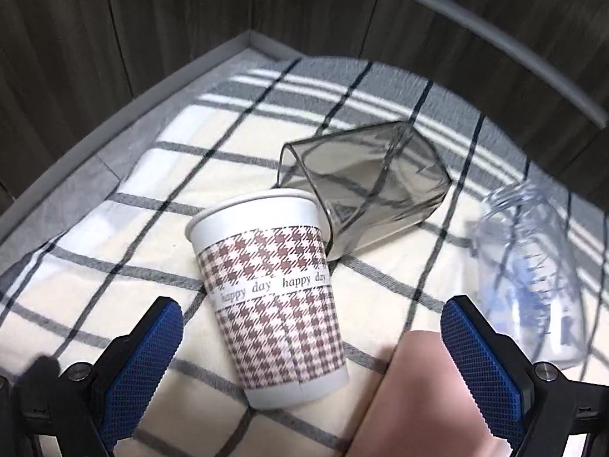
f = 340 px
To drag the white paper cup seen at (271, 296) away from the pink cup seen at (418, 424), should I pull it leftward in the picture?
yes

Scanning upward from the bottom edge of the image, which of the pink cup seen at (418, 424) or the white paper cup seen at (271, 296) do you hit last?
the white paper cup

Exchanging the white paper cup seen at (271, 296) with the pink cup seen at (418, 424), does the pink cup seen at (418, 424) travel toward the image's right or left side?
left

